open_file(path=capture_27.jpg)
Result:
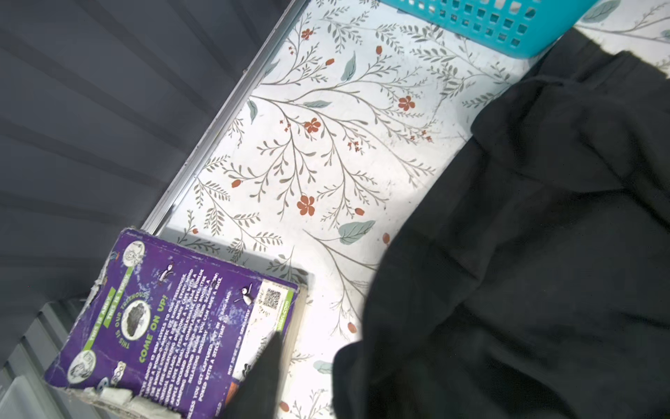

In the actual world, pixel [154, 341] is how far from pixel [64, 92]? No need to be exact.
8 inches
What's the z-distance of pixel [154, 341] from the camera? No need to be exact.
8 inches
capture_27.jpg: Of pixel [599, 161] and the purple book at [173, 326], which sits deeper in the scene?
The purple book at [173, 326]
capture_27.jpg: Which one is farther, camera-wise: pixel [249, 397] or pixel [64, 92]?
Pixel [64, 92]
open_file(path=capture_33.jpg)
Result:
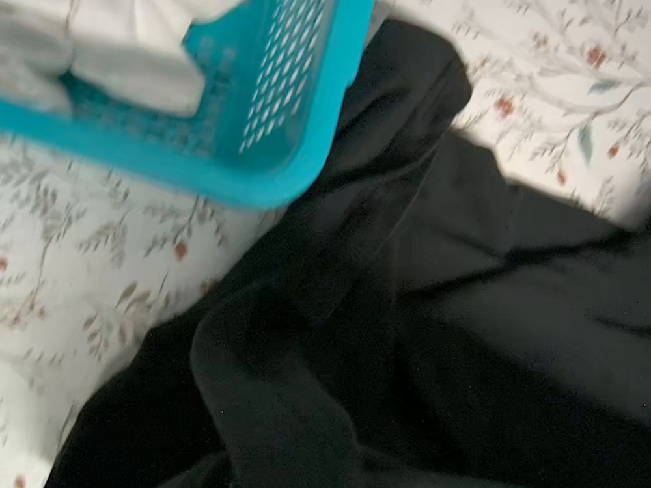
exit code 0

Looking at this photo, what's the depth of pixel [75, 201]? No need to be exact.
10 inches
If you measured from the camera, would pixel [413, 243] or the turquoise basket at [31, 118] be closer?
The turquoise basket at [31, 118]
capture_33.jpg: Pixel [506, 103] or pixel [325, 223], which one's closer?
Pixel [325, 223]
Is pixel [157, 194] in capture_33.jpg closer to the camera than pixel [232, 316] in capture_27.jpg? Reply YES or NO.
NO
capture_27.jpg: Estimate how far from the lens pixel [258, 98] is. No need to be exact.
10 inches
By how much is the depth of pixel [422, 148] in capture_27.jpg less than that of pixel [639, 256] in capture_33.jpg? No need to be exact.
6 inches
